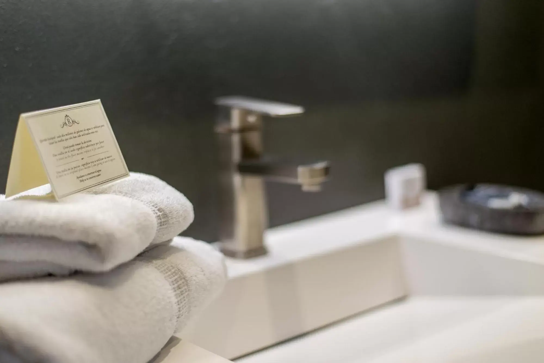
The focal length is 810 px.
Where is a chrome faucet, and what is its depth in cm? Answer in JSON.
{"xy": [252, 172], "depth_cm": 90.7}
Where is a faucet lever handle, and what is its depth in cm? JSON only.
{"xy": [259, 106], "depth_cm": 88.2}
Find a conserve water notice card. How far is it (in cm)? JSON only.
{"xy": [64, 150], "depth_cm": 68.5}
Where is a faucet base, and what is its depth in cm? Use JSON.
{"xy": [244, 253], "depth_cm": 92.6}
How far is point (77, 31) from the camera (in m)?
0.845
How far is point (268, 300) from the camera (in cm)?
90.2
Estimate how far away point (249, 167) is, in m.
0.909
